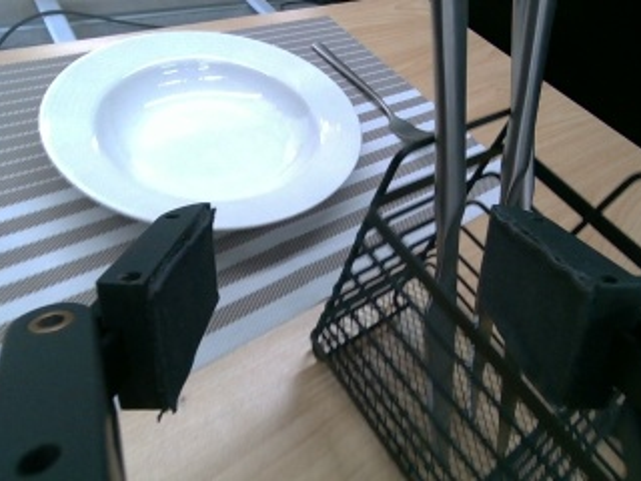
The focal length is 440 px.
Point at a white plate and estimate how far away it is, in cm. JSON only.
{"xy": [191, 117], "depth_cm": 33.4}
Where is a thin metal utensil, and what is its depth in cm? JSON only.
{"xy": [405, 131], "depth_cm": 38.6}
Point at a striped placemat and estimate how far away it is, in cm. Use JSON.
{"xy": [11, 243], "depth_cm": 25.0}
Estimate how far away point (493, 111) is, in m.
0.44
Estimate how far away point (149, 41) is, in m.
0.34
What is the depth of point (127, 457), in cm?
19.4
